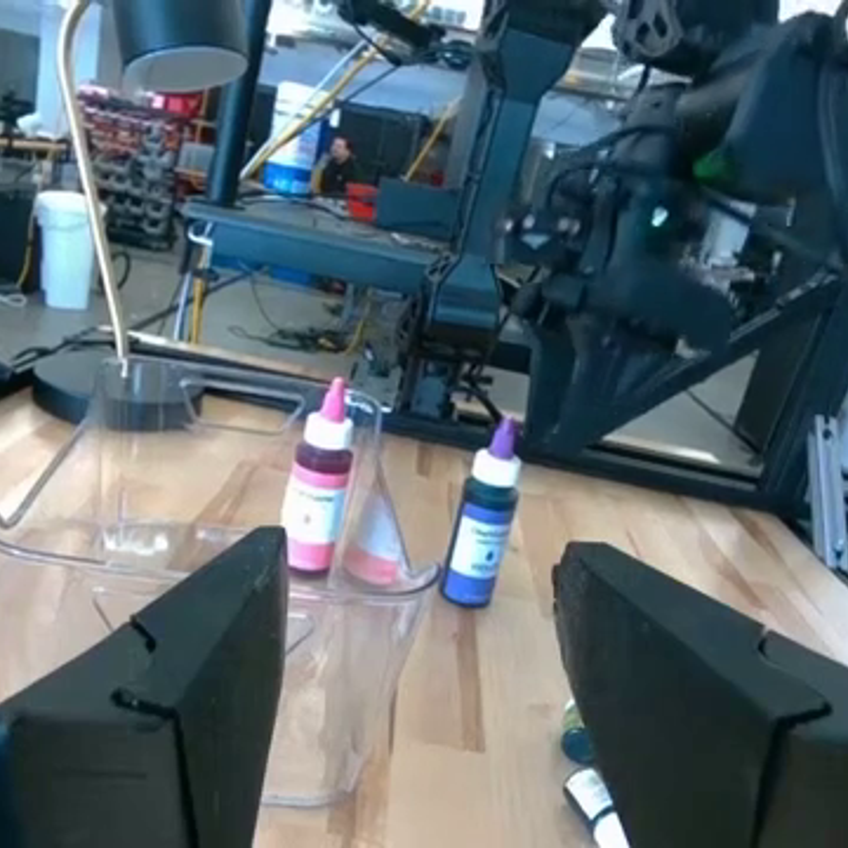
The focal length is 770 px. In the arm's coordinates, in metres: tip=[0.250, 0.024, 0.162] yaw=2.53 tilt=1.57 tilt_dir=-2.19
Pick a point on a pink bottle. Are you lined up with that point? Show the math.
Pink bottle: at (316, 481)
Where the gripper would land if lowered straight down: below the picture
Offset right in the picture ≈ -0.011 m
Offset up in the picture ≈ 0.303 m
Picture right, in the arm's axes = (cos(yaw), sin(yaw)) = (cos(2.53), sin(2.53)) = (-0.819, 0.574)
Picture up, in the arm's axes = (-sin(yaw), cos(yaw)) = (-0.574, -0.819)
Move = offset right × picture right + offset up × picture up = -0.011 × (-0.819, 0.574) + 0.303 × (-0.574, -0.819) = (-0.165, -0.254) m
Goal = tip + move = (0.250, 0.024) + (-0.165, -0.254) = (0.085, -0.230) m
Length of the move = √((-0.165)² + (-0.254)²) = 0.303 m
Lined up (within 0.02 m)? 0.303 ≥ 0.02, so no
